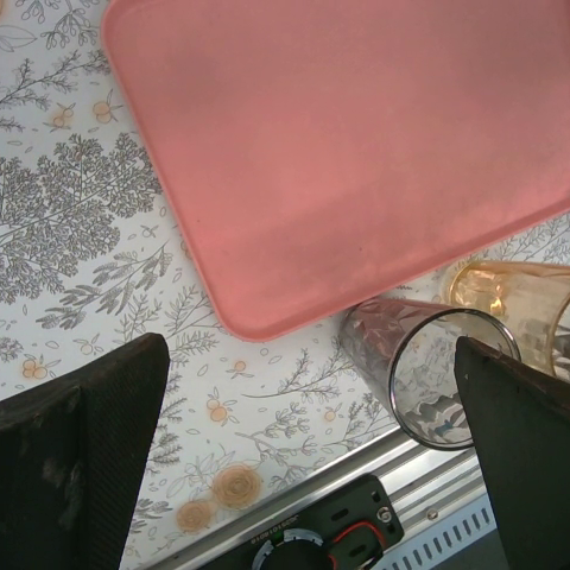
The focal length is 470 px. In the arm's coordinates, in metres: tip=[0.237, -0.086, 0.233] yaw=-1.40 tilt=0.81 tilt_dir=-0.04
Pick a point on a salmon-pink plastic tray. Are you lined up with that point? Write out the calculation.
Salmon-pink plastic tray: pixel (342, 147)
Where the gripper would land if it went straight down: (251, 287)
Offset right in the picture ≈ 0.073 m
Offset up in the picture ≈ 0.110 m
Picture right, in the arm's axes = (cos(yaw), sin(yaw)) = (cos(-1.40), sin(-1.40)) = (0.170, -0.985)
Picture up, in the arm's axes = (-sin(yaw), cos(yaw)) = (0.985, 0.170)
Move = offset right · picture right + offset up · picture up = 0.073 · (0.170, -0.985) + 0.110 · (0.985, 0.170) = (0.121, -0.053) m
Goal = tip + move = (0.237, -0.086) + (0.121, -0.053) = (0.358, -0.139) m
Length of the move = √(0.121² + (-0.053)²) = 0.132 m
Lined up (within 0.02 m)? 0.132 ≥ 0.02, so no
